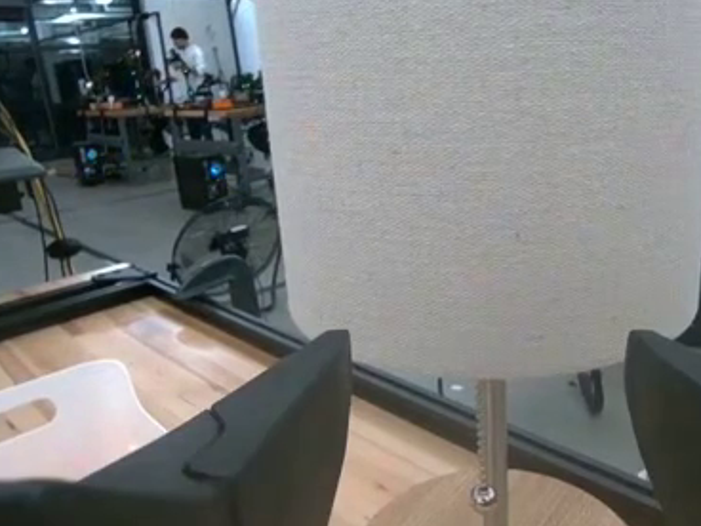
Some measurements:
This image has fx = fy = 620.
Operator: camera to the point at 73,222 distance pls
Robot: 3.92m
Operator: camera to the point at 147,113 distance pls
Robot: 4.65m
Operator: camera to the point at 94,229 distance pls
Robot: 3.66m
Operator: camera to the point at 328,210 distance pls
Robot: 0.20m
Operator: camera to the point at 383,107 distance pls
Robot: 0.18m
Operator: camera to the point at 469,454 distance pls
Robot: 0.42m
Operator: What distance is the point at 71,82 from the camera at?
Robot: 4.88m
Operator: how far away is the point at 73,222 from the point at 328,210
Robot: 4.07m
